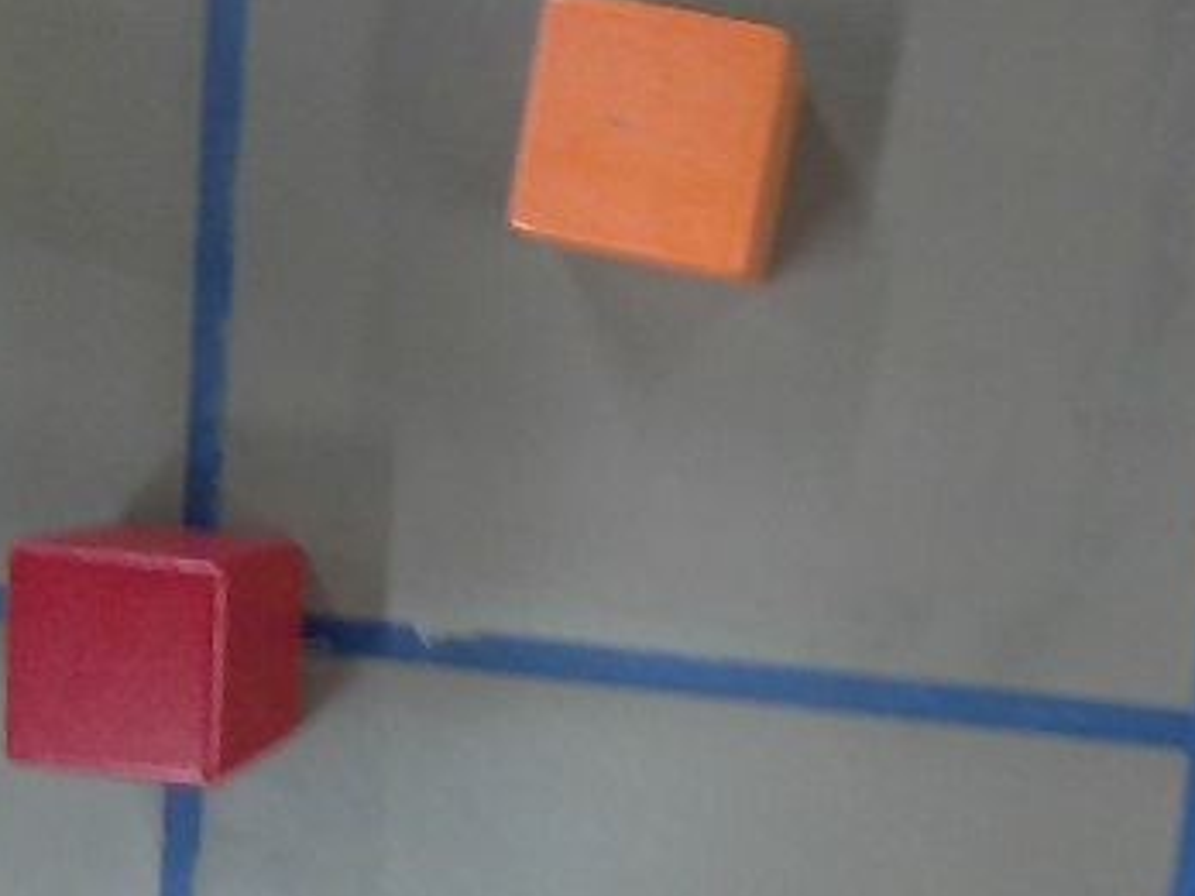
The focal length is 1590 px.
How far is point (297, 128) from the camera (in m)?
0.374
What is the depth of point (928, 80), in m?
0.359
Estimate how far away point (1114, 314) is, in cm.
36.2
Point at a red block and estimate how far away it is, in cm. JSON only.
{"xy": [152, 636], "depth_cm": 34.1}
